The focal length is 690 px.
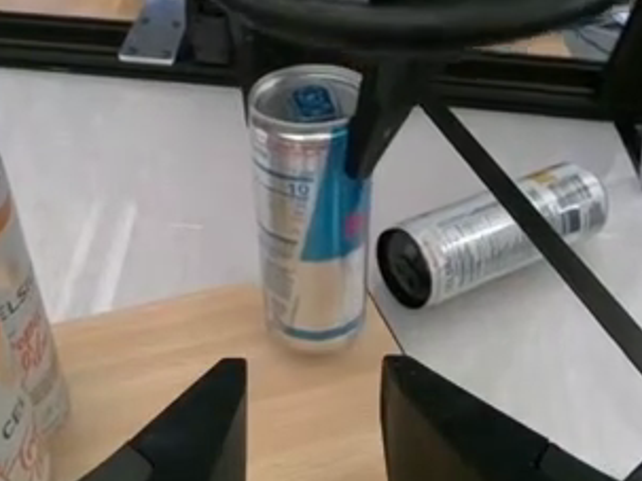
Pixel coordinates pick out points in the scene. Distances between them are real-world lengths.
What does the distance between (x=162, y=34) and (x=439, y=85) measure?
0.829 feet

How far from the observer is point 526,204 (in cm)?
27.7

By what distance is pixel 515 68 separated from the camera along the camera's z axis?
2.104ft

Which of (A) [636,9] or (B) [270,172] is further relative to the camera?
(A) [636,9]

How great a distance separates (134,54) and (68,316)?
28.3cm

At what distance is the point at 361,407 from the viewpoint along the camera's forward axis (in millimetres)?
341

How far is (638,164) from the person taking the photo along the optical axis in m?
0.583

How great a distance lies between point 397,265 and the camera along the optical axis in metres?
0.442

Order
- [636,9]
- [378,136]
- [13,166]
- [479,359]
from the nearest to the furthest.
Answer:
[378,136] < [479,359] < [13,166] < [636,9]

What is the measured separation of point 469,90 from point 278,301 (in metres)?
0.357

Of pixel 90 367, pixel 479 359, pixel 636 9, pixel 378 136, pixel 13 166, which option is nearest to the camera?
pixel 378 136

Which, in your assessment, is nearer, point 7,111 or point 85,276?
point 85,276

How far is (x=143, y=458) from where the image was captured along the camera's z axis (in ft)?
0.223

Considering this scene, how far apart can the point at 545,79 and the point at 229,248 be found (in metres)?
0.345

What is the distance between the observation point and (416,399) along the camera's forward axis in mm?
89

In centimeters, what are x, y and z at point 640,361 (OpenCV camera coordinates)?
(10.0, 3.8, 22.6)

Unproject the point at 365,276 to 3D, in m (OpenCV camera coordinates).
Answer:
(0.020, 0.018, 0.339)

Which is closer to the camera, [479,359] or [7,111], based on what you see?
[479,359]

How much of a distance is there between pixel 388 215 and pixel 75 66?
1.023ft

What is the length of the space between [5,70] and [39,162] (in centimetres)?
13.8

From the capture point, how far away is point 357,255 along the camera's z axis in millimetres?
321

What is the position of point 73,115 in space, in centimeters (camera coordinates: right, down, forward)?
(-20.8, -10.4, 55.7)

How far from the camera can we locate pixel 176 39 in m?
0.618
